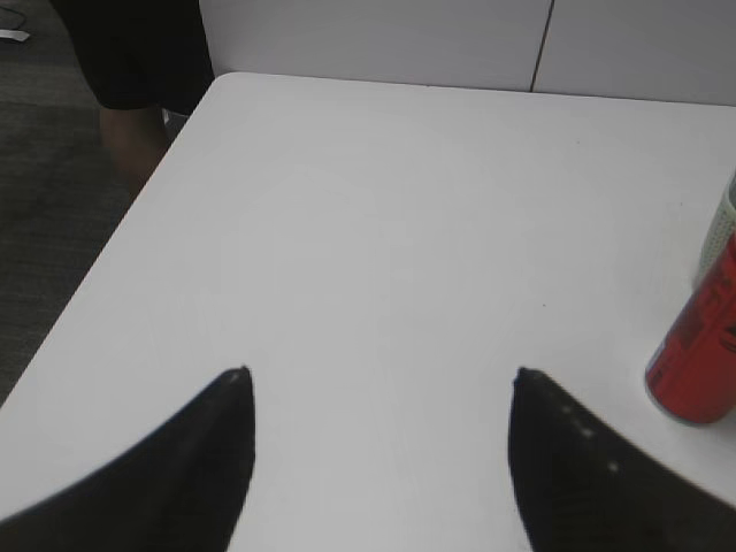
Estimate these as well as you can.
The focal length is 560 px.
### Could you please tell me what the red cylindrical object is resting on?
It is resting on the white table.

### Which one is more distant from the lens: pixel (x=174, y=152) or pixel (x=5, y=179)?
pixel (x=5, y=179)

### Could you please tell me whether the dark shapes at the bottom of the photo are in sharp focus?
No, the dark shapes at the bottom look soft and blurry.

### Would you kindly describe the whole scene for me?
The view looks across a mostly empty white table, with a red cylindrical object and a pale, partly visible item at the right edge. Two dark gripper fingers reach in from the bottom, and a light panelled surface stands behind the table. At the upper left, part of a person in dark clothing can be seen above a dark grey floor.

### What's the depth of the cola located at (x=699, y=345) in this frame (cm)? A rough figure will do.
34

